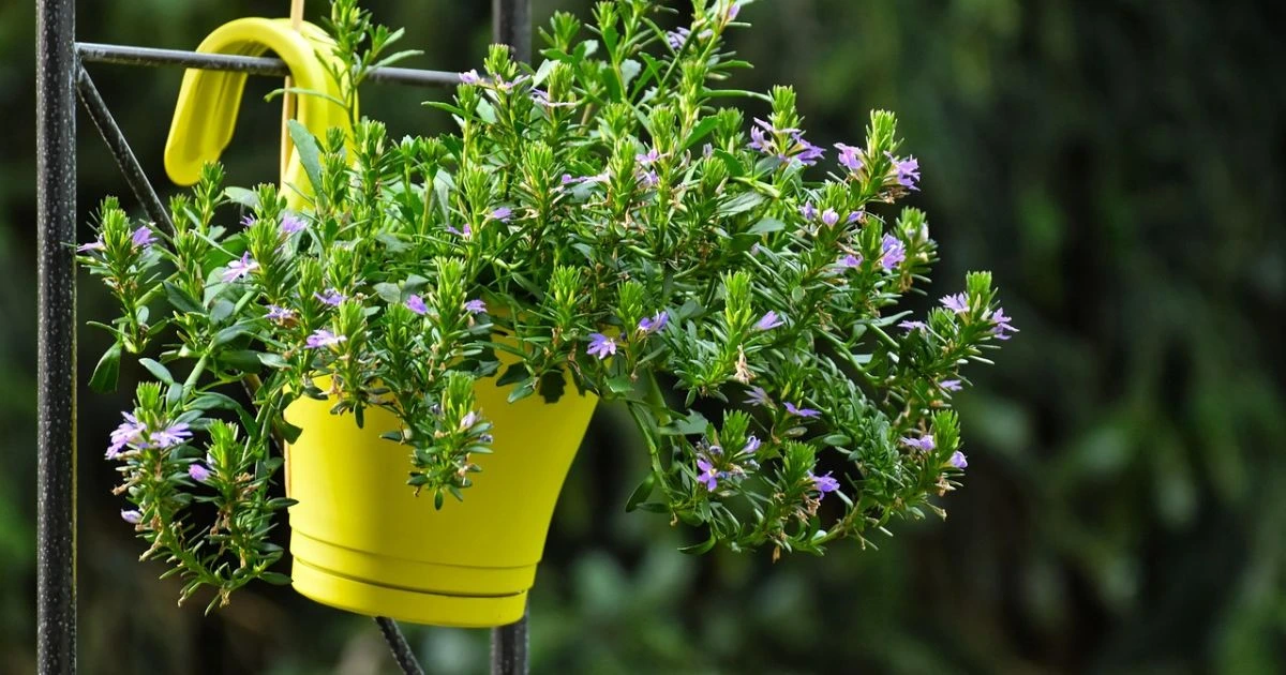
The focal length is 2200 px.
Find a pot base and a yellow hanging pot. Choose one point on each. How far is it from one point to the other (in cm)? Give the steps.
Pot base: pixel (404, 599), depth ~ 97.5 cm
Yellow hanging pot: pixel (371, 470), depth ~ 96.6 cm
Offset in the image plane ~ 5.9 cm
Depth offset = 97.5 - 96.6 = 0.9 cm
Straight-line distance = sqrt(offset in the image plane**2 + depth offset**2) = sqrt(5.9**2 + 0.9**2) = 6.0 cm
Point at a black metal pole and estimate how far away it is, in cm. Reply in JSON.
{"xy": [121, 150], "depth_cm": 98.3}
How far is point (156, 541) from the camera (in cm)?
89.4
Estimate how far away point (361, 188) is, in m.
0.95
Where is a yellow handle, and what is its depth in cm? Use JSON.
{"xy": [227, 88], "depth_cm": 106.7}
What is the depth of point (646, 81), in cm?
101.7
